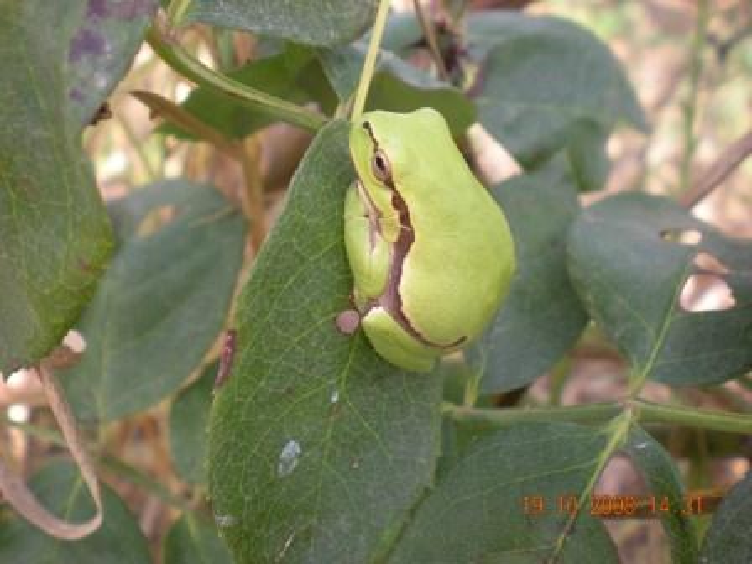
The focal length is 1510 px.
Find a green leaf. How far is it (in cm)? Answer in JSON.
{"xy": [158, 308], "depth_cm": 29.0}
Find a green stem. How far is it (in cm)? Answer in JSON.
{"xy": [532, 413], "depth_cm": 25.2}
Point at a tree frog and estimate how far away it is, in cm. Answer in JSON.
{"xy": [422, 239], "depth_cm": 24.3}
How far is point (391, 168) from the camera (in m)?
0.24
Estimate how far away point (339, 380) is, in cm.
22.3
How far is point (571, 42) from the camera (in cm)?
33.0
